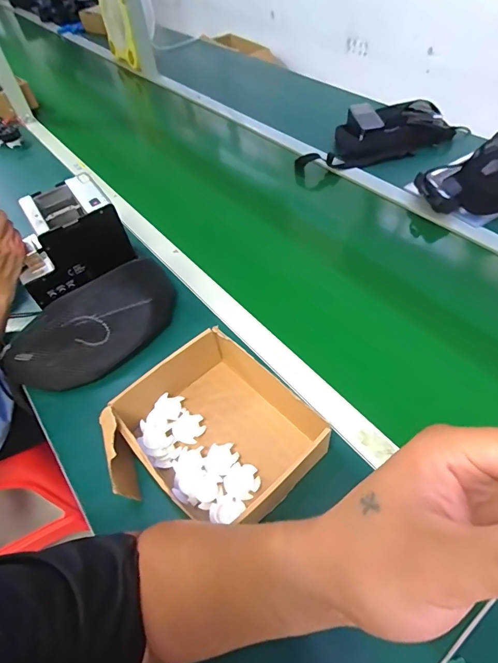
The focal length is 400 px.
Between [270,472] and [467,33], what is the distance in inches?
86.72

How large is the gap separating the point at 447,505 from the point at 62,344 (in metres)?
0.55

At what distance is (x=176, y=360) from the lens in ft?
1.75

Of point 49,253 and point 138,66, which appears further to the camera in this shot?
point 138,66

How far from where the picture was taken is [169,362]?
20.71 inches

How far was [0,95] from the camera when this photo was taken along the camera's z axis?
113.6 centimetres

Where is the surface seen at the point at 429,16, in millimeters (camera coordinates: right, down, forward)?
(821, -1434, 1829)

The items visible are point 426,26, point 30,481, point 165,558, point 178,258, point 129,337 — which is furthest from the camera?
point 426,26

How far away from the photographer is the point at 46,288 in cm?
65.1

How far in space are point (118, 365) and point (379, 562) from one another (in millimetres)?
513

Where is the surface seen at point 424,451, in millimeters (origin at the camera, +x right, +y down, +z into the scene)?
(78, 54, 180)

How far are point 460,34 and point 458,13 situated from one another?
82 millimetres

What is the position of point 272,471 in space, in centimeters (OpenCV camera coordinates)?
(2.8, 16.6, 47.6)

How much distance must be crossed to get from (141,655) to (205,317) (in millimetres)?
475

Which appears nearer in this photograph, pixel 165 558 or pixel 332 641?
pixel 165 558

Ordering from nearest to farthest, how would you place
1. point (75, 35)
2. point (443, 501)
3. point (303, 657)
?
1. point (443, 501)
2. point (303, 657)
3. point (75, 35)

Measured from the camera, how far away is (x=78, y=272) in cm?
65.9

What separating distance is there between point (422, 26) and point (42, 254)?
6.923 feet

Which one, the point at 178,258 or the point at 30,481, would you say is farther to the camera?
the point at 30,481

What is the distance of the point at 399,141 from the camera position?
909 mm

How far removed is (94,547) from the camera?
1.067 feet

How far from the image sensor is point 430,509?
160mm

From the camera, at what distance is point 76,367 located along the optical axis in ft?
1.92
